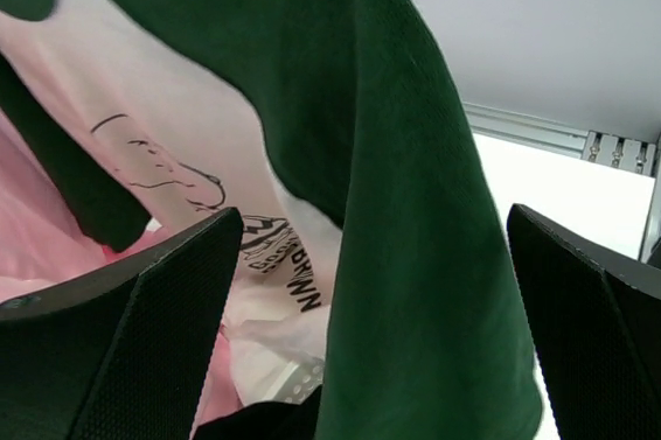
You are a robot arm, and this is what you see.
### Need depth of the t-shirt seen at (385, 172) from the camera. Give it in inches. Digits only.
4.9

